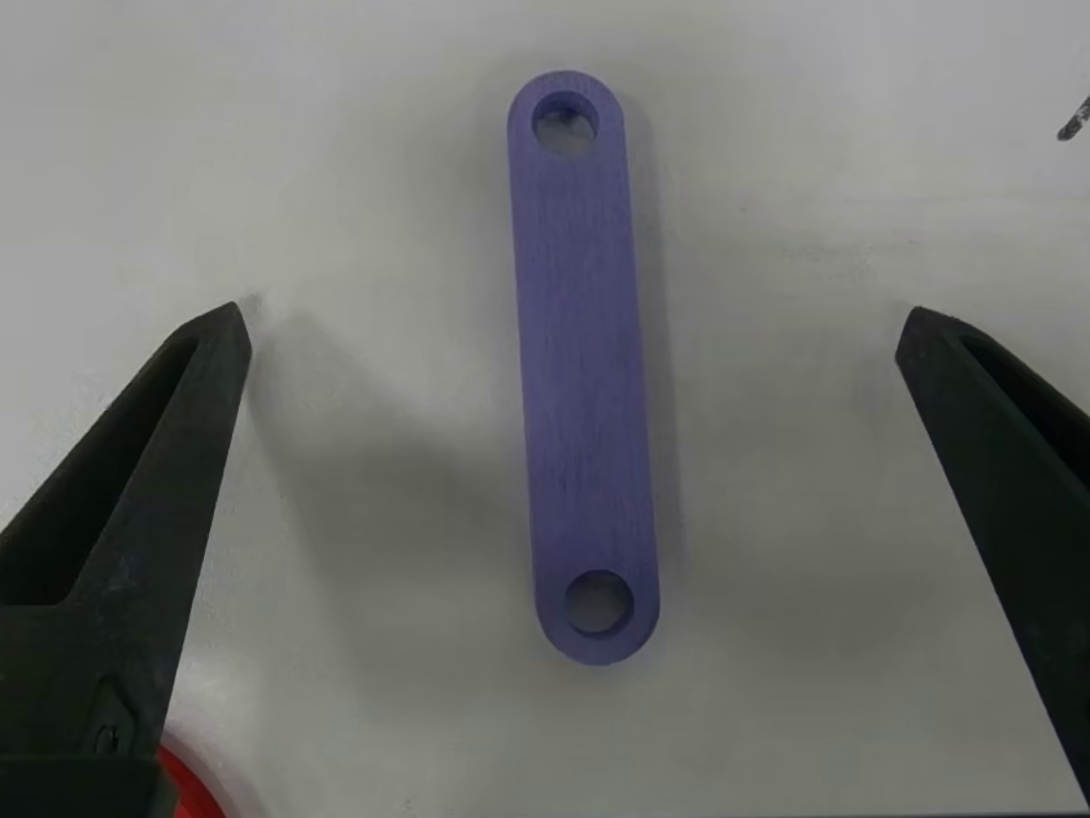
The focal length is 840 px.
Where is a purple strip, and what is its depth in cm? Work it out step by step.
Location: (584, 368)
Opposite edges: (565, 70), (601, 665)
Apparent span = √((601 − 565)² + (665 − 70)²) = 596 px
Physical span ≈ 8.9 cm
Depth = focal length × physical span / apparent span = 840 × 8.9 / 596 = 12.5 cm
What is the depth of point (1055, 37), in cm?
13.9
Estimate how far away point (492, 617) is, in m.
0.128
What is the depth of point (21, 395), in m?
0.131
